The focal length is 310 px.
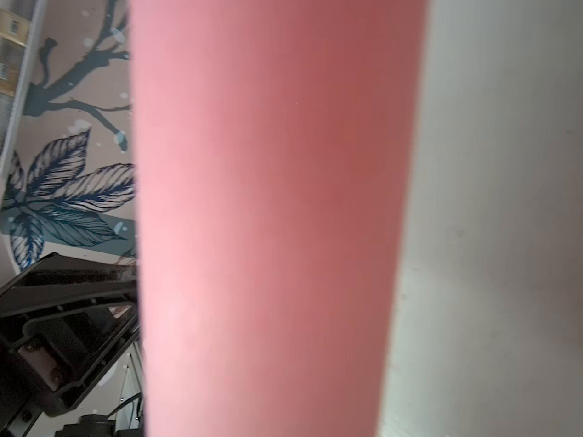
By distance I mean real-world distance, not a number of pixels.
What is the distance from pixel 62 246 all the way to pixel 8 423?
617 millimetres

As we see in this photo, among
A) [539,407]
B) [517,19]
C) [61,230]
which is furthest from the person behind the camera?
[61,230]

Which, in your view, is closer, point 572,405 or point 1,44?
point 572,405

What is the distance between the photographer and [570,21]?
19.0 centimetres

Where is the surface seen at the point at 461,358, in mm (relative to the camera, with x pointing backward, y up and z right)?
(-186, -73, 92)

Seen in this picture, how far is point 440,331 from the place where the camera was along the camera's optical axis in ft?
0.647

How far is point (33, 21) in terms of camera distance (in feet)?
1.561

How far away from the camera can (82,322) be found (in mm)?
153

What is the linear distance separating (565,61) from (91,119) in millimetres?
737

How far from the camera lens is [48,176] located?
1.936 feet

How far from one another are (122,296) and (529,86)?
0.243m

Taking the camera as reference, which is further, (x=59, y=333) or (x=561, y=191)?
(x=561, y=191)

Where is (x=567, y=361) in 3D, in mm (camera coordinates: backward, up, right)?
(-156, -60, 120)

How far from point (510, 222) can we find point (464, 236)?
22 mm

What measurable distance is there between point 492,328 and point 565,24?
0.152m

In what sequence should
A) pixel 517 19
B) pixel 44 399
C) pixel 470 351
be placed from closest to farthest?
pixel 44 399, pixel 470 351, pixel 517 19

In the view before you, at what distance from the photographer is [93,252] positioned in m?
0.655

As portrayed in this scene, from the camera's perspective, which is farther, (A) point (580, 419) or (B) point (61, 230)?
(B) point (61, 230)

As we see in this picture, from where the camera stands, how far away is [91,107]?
2.057 ft

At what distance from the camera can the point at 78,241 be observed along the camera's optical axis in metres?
0.633

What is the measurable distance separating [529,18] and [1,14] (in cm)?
67.6

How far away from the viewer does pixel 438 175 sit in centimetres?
22.2

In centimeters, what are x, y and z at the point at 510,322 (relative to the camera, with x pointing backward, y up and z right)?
(-17.4, -5.0, 10.8)
